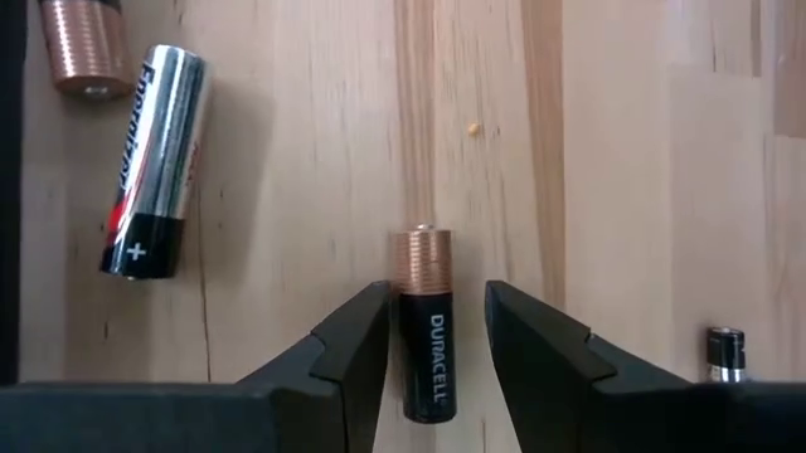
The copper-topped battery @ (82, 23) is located 0.101 m from the end effector's fingertips.
